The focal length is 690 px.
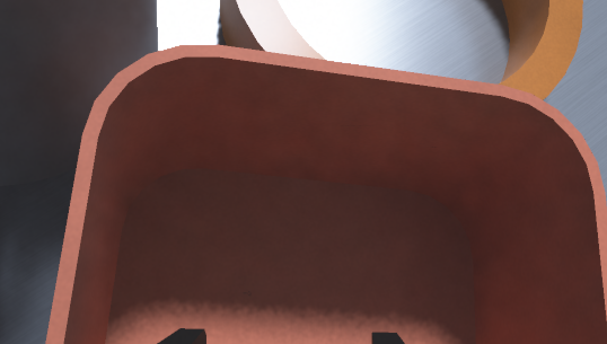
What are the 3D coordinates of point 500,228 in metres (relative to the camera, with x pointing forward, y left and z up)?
(0.159, -0.046, -0.013)

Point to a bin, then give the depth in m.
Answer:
[340, 248], 0.169 m

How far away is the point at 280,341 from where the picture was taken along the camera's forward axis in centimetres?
15.9

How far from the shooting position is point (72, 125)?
0.487ft

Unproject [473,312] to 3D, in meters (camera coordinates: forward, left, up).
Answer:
(0.170, -0.042, -0.035)

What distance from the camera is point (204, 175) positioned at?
0.170m

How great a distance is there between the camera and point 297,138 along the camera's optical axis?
150mm

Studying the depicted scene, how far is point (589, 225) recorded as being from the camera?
123 millimetres

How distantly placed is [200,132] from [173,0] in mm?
56

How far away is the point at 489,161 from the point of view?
0.150 m

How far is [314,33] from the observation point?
0.631ft

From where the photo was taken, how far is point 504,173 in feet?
0.489
